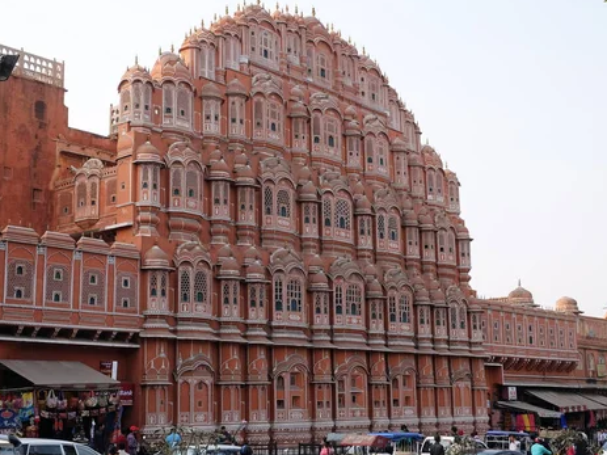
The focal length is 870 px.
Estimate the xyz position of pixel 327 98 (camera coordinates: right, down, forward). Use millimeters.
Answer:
(1255, -6837, 46232)

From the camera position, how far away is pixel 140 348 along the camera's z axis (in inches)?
1348

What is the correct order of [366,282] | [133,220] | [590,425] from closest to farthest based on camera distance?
[133,220] → [366,282] → [590,425]

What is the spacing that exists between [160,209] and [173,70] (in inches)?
278

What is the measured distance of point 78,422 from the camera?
30.6 metres

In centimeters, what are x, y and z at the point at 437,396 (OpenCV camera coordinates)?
(737, 932, 4807)

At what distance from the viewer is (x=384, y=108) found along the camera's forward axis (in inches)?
2043

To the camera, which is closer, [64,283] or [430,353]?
[64,283]

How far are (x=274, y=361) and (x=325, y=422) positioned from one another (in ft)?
13.6

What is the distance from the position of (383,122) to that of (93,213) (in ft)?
66.3

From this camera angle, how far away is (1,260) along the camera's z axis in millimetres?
29968

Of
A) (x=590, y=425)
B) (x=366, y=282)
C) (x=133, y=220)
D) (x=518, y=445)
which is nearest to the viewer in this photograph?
(x=518, y=445)

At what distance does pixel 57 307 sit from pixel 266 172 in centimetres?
1321

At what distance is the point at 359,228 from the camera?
150 feet

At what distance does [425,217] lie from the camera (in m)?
50.3

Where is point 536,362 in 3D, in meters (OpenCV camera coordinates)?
(15.58, 9.01, 58.26)

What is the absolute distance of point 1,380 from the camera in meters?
30.0

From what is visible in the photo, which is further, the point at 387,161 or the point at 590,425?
the point at 590,425

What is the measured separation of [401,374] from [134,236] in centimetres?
1753

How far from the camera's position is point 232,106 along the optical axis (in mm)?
41590

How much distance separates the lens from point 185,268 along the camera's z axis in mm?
35988

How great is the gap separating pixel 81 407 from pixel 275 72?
72.4 feet

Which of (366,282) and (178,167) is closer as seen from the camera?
(178,167)
